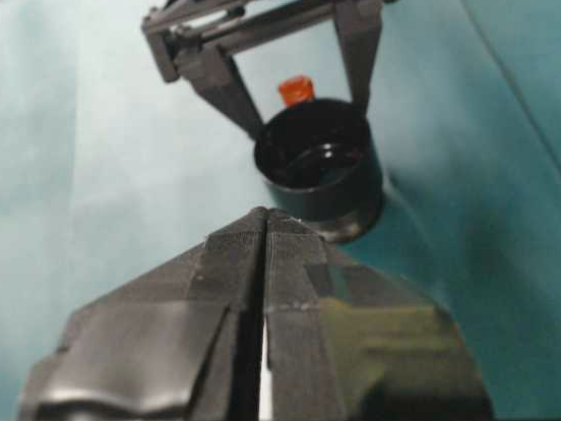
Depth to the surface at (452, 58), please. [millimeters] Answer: 479 millimetres
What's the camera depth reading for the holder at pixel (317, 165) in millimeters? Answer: 402 millimetres
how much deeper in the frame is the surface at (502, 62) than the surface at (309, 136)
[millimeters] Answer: 66 millimetres
